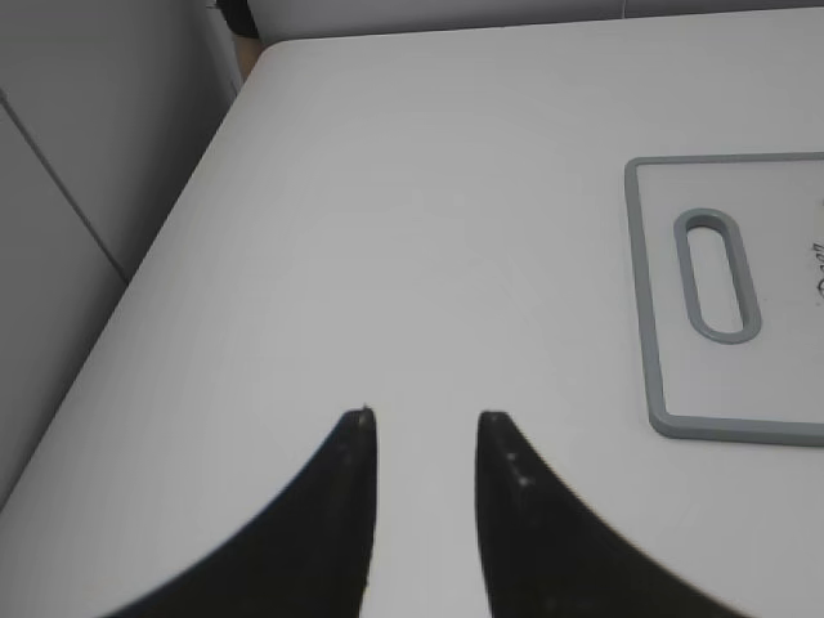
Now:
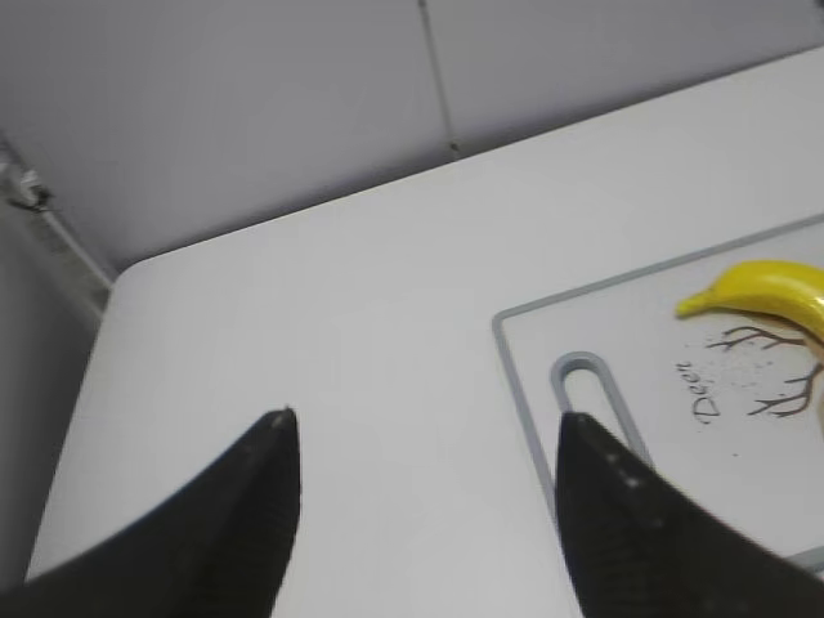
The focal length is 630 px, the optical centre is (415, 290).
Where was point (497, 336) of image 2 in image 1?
[628, 180]
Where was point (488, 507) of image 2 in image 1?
[577, 318]
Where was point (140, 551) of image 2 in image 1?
on the gripper
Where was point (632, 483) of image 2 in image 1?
on the gripper
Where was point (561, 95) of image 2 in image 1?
out of view
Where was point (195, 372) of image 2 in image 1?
[320, 147]
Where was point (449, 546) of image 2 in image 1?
[530, 339]
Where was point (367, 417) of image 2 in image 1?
[477, 220]
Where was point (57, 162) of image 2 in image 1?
out of view
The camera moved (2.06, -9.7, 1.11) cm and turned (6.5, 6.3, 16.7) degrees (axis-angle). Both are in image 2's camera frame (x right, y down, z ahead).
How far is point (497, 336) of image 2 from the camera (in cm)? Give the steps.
Same point in image 1: (628, 180)
Lens distortion: small
Corrected for the turn = (628, 180) rotated by (-6.5, -6.3, -16.7) degrees = (523, 210)
Shift in y = 210 - 336 = -126 px
Pixels from centre = 210 - 290 = -80 px
Depth = (focal length * move down - pixels from centre * move ahead) / shift = (630 * (-9.7) - (-80) * 1.11) / (-126) = (-6111 - (-88.8)) / (-126) = -6022.2 / (-126) = 47.8 cm
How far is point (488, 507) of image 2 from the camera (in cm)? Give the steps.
Same point in image 1: (577, 318)
Lens distortion: small
Corrected for the turn = (577, 318) rotated by (-6.5, -6.3, -16.7) degrees = (518, 351)
Shift in y = 351 - 507 = -156 px
Pixels from centre = 351 - 290 = 61 px
Depth = (focal length * move down - pixels from centre * move ahead) / shift = (630 * (-9.7) - 61 * 1.11) / (-156) = (-6111 - 67.71) / (-156) = -6178.71 / (-156) = 39.6 cm
